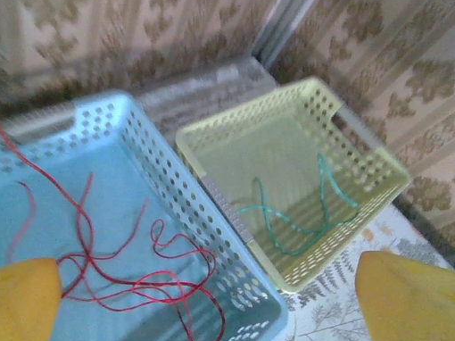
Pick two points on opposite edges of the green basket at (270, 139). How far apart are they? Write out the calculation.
True size ~ 21.1 cm
Edge pixels: (248, 102), (350, 240)
Apparent size = sqrt((350 - 248)**2 + (240 - 102)**2) = 172 px
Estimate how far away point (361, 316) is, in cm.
43.0
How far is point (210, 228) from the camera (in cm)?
36.0
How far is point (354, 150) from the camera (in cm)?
53.5
